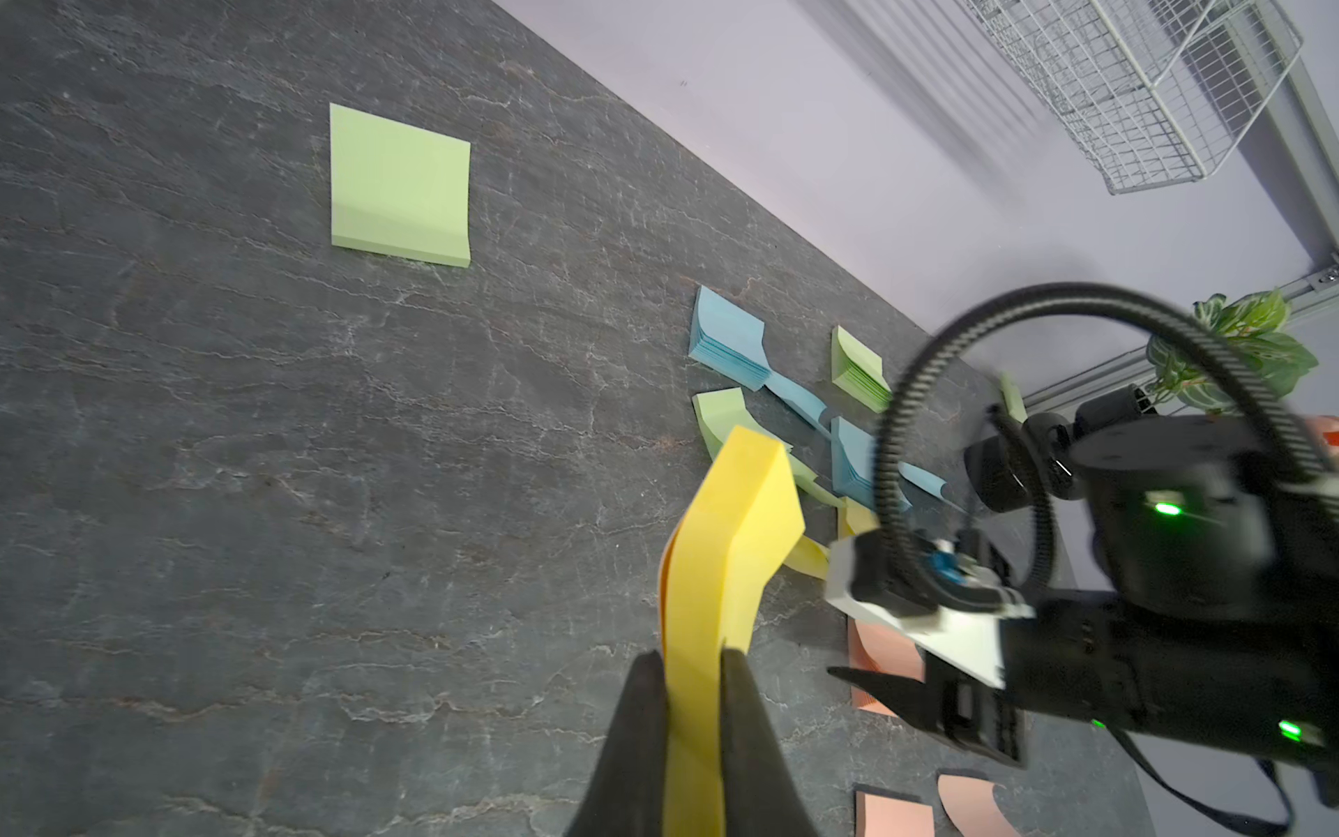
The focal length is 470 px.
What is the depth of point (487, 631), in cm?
24.4
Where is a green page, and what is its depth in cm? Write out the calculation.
Pixel: (397, 167)
Endpoints: (399, 123), (399, 256)
Span in pixels = 256 - 123 = 133 px
Physical span ≈ 7.9 cm
Depth = focal length · physical span / span in pixels = 470 · 7.9 / 133 = 27.9 cm
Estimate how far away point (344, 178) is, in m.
0.28
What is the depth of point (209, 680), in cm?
18.6
